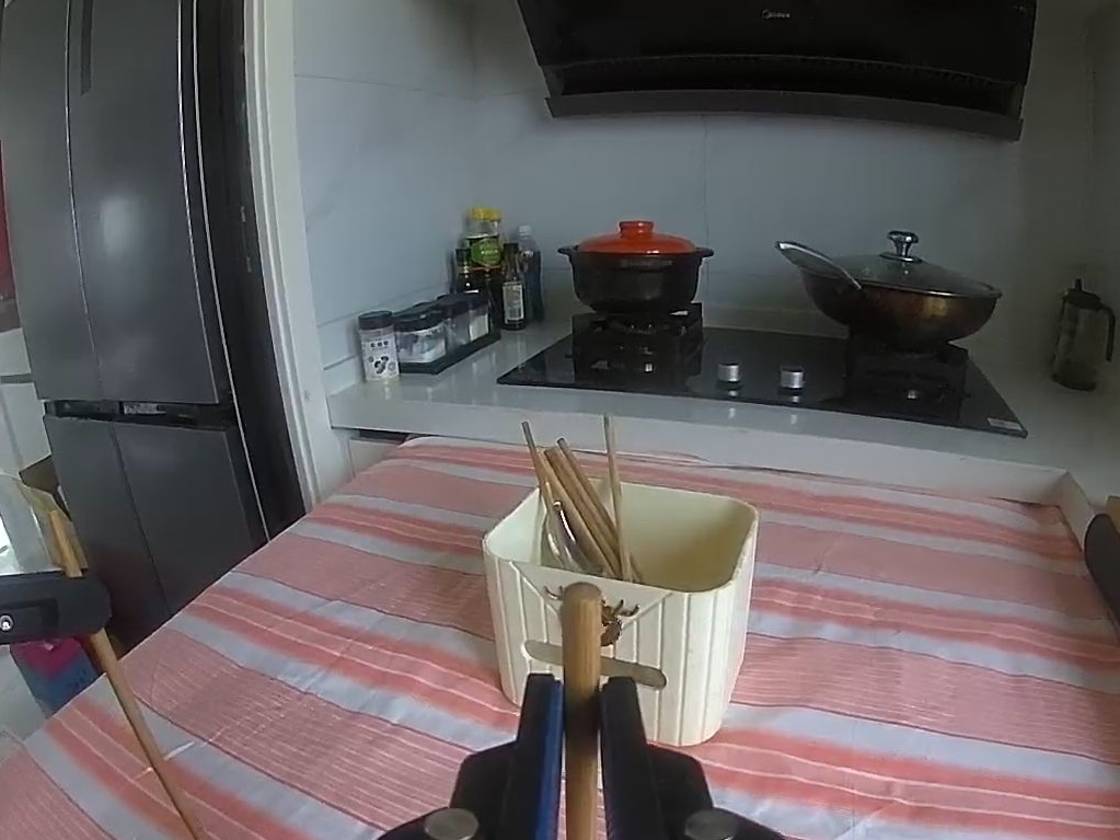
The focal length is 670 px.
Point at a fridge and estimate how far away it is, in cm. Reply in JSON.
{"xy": [135, 243], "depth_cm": 92.1}
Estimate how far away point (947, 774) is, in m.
0.37
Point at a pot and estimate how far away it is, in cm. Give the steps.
Position in the image: (633, 273)
Endpoints: (572, 268), (700, 268)
Span in the image = 700 − 572 = 128 px
Real span ≈ 20.4 cm
Distance = focal length × real span / span in the image = 670 × 20.4 / 128 = 106.8 cm
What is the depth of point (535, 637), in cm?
42.9
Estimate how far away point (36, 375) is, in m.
1.24
